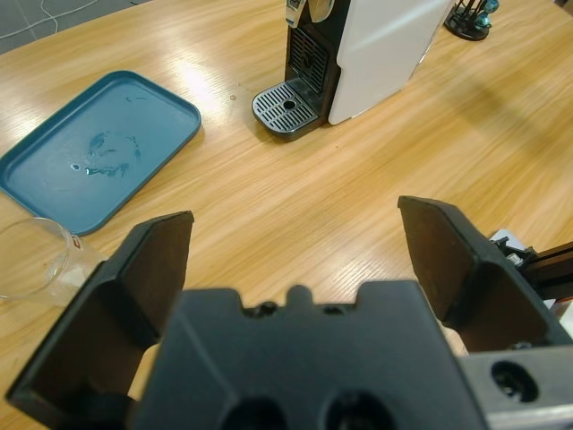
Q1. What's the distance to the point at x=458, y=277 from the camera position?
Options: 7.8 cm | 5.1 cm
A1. 7.8 cm

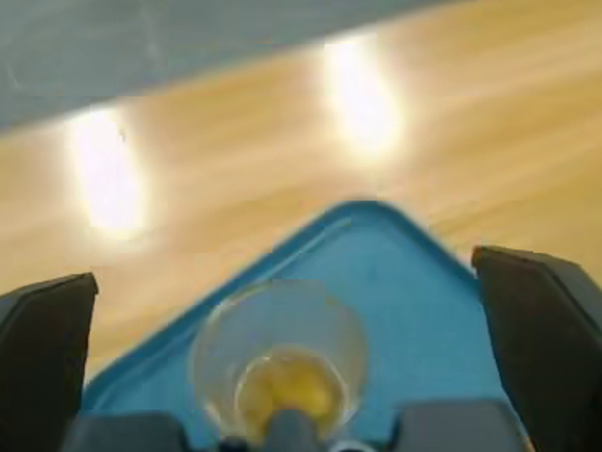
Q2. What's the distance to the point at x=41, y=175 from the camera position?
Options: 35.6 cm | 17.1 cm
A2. 35.6 cm

